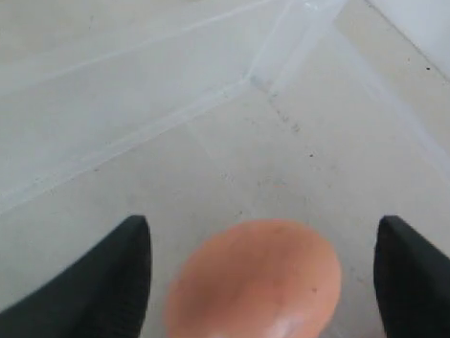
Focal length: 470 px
If the jaws kept going straight ahead, would they pass within 2 inches of the brown egg at 255,290? (yes/no) Answer: Yes
Ignoring left-right and up-down, how far ahead of the fingers along the approach axis is the brown egg at 255,290 (inches)? Reply in plain English. Answer: Estimated 0.5 inches.
